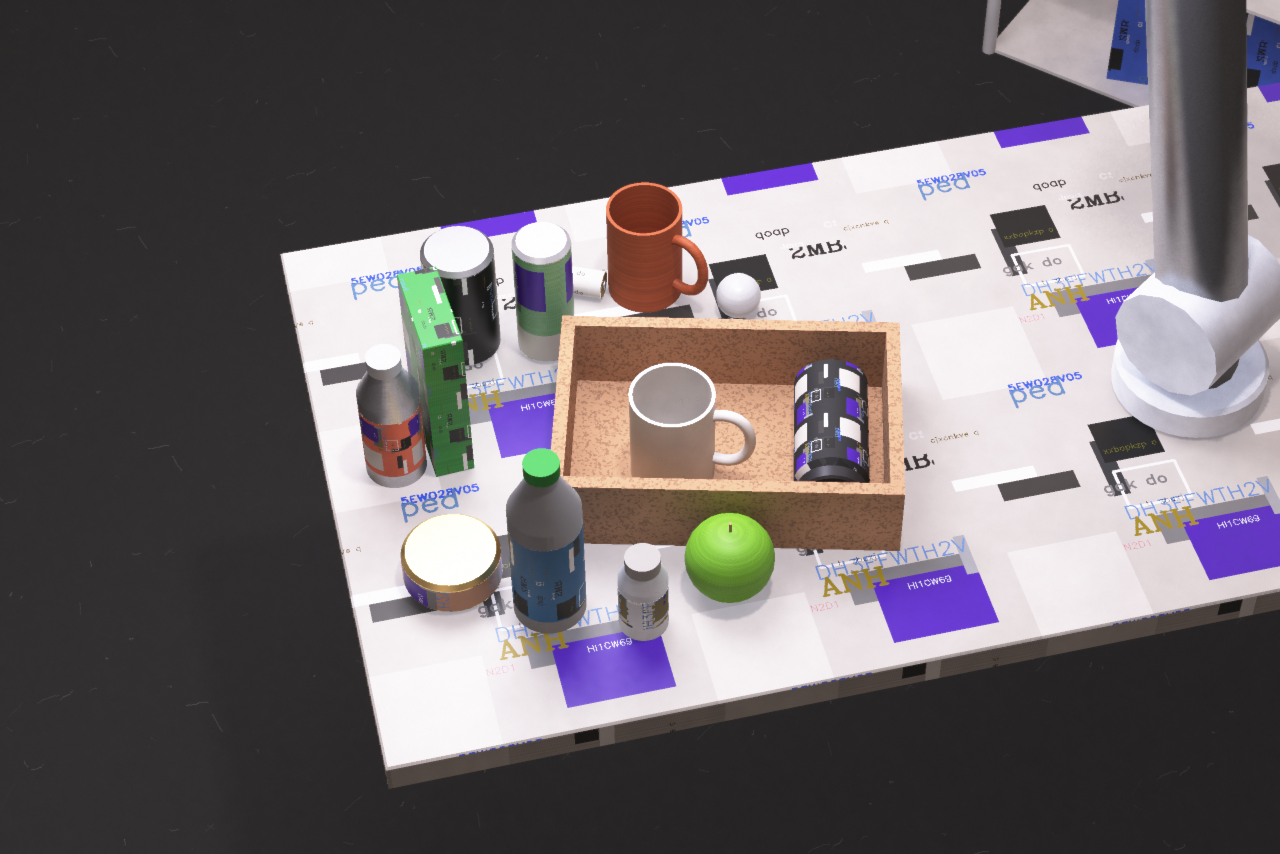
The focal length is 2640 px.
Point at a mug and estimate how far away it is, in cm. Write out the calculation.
Location: (679, 425)
Edges: (629, 421), (747, 421)
Size in the image = 747 − 629 = 118 px
Actual size ≈ 10.1 cm
Distance from the camera = focal length × actual size ÷ size in the image = 2640 × 10.1 ÷ 118 = 226.0 cm
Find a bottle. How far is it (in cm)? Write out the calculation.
Location: (546, 546)
Edges: (508, 543), (583, 538)
Size in the image = √((583 − 508)² + (543 − 538)²) = 75 px
Actual size ≈ 6.1 cm
Distance from the camera = focal length × actual size ÷ size in the image = 2640 × 6.1 ÷ 75 = 214.7 cm
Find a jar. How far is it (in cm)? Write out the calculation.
Location: (831, 423)
Edges: (794, 421), (868, 421)
Size in the image = 868 − 794 = 74 px
Actual size ≈ 6.4 cm
Distance from the camera = focal length × actual size ÷ size in the image = 2640 × 6.4 ÷ 74 = 228.3 cm
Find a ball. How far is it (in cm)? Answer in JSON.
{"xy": [738, 295], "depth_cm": 242.4}
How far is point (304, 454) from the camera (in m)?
3.172
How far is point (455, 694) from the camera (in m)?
2.174
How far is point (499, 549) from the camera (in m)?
2.234
